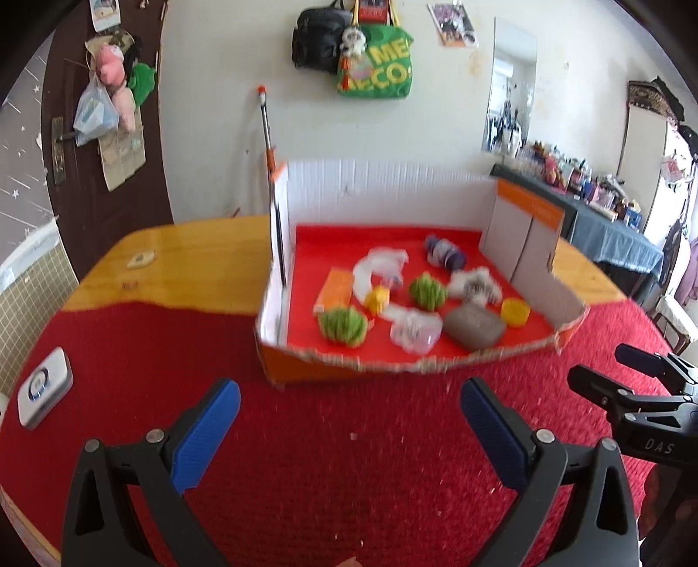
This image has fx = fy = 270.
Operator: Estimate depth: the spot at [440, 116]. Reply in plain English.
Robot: Somewhere near 101.4 centimeters.
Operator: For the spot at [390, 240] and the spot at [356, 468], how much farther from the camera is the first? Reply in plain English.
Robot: by 19.7 centimeters
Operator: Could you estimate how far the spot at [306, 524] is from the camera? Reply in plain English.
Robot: 10.4 centimeters, roughly.
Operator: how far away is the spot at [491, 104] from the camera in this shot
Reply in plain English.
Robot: The depth is 93.6 centimeters.
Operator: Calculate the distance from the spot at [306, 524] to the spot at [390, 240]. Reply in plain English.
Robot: They're about 30.7 centimeters apart.
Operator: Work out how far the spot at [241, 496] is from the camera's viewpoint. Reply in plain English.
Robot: Approximately 11.2 centimeters.
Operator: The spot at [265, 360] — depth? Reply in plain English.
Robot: About 15.3 centimeters from the camera.
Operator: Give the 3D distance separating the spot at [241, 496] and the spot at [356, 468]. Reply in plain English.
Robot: The distance is about 6.8 centimeters.
